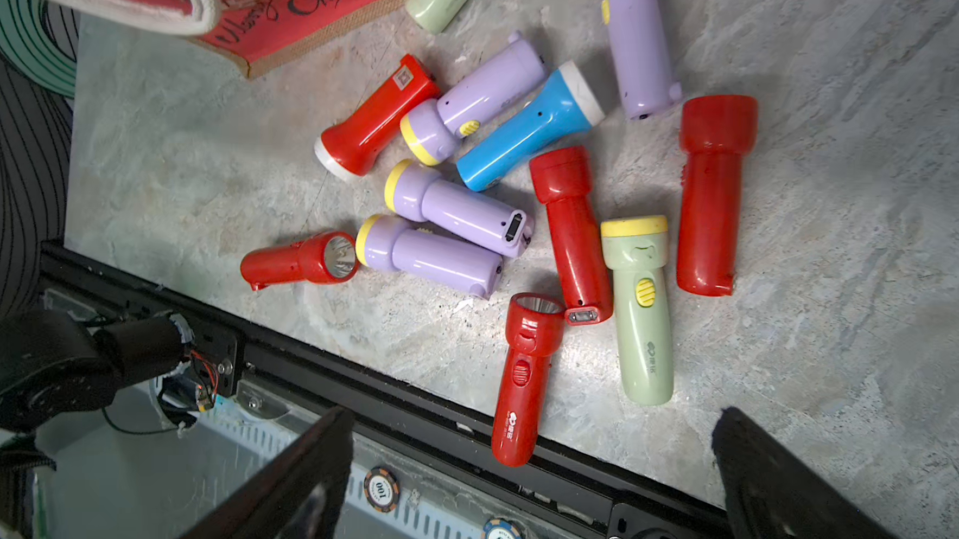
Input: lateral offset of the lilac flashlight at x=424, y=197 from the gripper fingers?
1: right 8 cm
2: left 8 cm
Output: 2
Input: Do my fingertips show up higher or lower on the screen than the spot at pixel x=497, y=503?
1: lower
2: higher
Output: 2
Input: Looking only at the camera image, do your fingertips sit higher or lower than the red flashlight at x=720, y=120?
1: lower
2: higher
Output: 1
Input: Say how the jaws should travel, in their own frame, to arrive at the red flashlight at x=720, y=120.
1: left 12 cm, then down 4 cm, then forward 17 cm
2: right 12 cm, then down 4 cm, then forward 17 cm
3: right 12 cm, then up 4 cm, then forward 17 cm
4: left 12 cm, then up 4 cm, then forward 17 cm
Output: 3
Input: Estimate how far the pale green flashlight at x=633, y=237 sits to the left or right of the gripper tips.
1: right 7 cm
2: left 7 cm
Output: 1
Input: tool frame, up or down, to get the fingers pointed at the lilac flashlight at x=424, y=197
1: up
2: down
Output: 2
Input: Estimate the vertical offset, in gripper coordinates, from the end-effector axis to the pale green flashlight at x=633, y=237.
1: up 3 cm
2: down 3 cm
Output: 2
